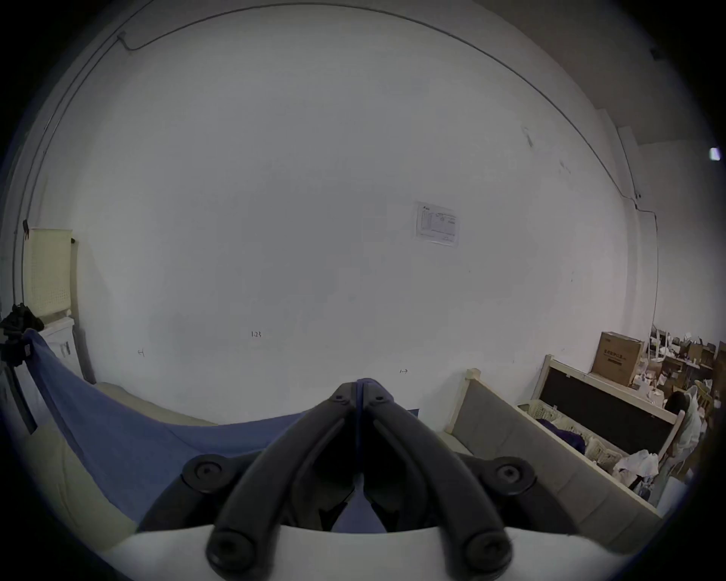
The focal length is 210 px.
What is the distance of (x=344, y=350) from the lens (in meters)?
0.806

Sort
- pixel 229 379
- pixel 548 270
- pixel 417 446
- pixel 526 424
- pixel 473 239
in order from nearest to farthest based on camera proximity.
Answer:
pixel 417 446
pixel 526 424
pixel 229 379
pixel 473 239
pixel 548 270

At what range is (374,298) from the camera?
2.649 ft

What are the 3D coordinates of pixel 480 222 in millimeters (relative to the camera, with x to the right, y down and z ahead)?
(543, -315, 868)

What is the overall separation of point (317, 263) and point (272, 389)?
534 millimetres

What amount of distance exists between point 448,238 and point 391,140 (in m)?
0.478

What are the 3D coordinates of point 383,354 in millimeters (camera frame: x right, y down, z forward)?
(82, 256, 840)

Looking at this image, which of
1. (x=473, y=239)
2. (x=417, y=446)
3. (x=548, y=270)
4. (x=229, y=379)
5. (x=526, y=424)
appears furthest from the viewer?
(x=548, y=270)

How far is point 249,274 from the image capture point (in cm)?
70.7

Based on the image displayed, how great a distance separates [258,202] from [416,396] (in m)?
1.050

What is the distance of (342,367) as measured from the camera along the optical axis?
0.811 metres

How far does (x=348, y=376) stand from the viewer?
0.820 m

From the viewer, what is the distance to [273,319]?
74.1 centimetres

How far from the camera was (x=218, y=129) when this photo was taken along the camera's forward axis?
1.962 feet

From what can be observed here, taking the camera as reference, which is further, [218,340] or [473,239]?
[473,239]

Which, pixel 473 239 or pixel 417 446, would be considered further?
pixel 473 239

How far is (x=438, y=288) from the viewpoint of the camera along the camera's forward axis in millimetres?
859

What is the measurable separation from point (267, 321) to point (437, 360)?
73.1 cm

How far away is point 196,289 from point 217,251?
0.172 m

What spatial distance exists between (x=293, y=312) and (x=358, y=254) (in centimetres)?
31.6

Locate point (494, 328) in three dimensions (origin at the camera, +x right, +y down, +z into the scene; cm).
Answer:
(66.6, 19.0, 94.9)

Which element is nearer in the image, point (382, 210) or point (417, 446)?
point (417, 446)

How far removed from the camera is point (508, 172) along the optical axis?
0.869 meters
